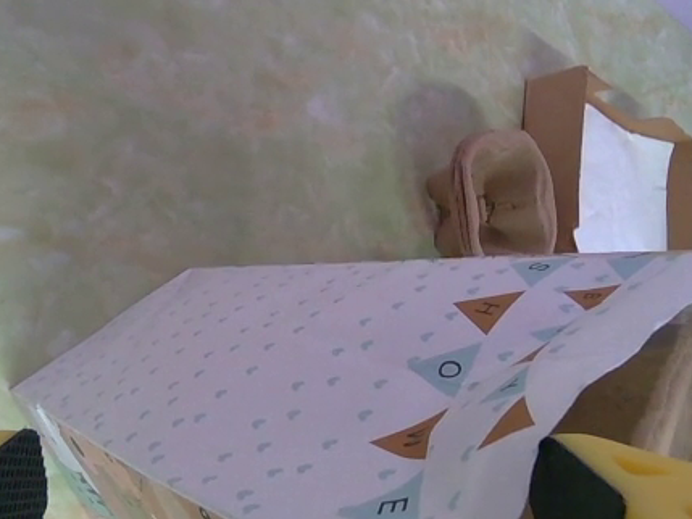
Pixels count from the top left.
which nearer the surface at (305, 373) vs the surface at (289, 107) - the surface at (305, 373)
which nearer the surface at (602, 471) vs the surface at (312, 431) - the surface at (602, 471)
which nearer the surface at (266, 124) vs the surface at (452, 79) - the surface at (266, 124)
